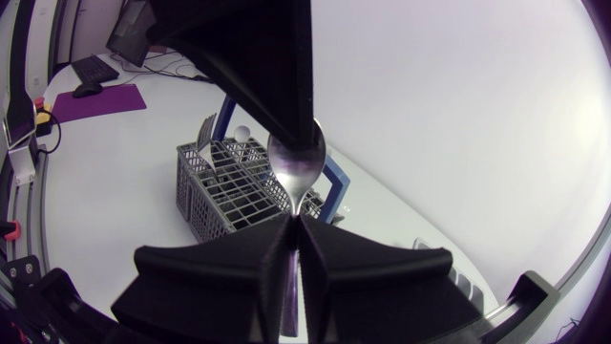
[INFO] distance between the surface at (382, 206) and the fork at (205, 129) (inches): 21.2
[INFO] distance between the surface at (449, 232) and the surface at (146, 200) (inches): 34.4
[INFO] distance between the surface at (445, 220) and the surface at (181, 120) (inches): 36.0
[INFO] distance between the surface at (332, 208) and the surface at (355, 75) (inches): 25.4
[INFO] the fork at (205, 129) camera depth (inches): 9.3
